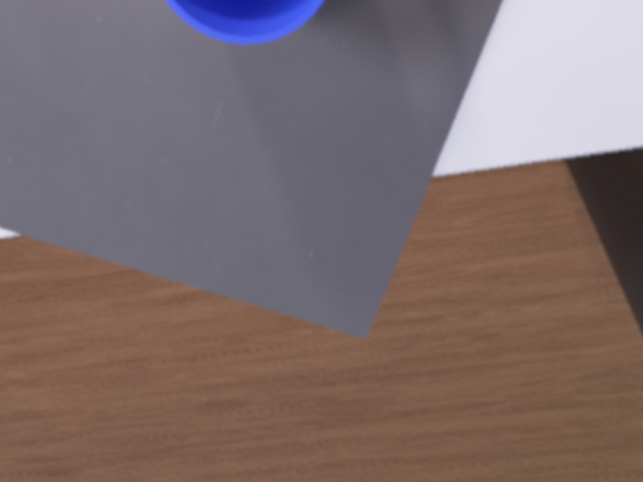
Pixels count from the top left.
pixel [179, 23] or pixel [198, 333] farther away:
pixel [198, 333]
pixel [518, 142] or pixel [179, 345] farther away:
pixel [179, 345]
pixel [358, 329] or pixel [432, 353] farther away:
pixel [432, 353]
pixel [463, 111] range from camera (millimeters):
491
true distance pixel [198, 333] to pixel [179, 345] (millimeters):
41
